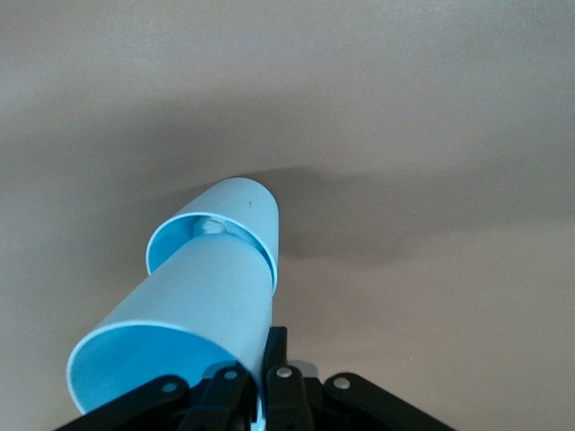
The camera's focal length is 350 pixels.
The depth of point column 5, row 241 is 0.309 metres.
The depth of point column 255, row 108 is 0.238 metres.
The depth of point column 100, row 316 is 0.337 metres.
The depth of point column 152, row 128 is 0.248 metres.
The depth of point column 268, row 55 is 0.222 metres.
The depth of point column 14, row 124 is 0.255 metres.
